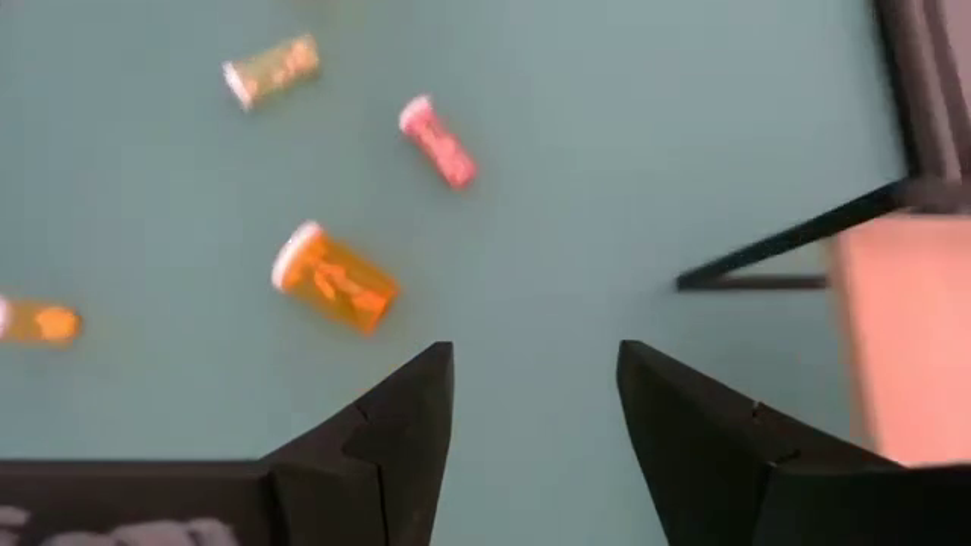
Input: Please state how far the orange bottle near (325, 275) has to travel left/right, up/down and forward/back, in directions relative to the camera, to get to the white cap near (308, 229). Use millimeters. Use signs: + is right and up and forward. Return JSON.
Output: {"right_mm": -11, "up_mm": 28, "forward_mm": 1}
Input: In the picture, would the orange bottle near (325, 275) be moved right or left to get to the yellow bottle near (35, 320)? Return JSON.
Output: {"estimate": "left"}
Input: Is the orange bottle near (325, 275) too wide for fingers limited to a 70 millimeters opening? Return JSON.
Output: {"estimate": false}
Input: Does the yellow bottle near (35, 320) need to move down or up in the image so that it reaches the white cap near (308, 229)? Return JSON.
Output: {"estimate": "up"}
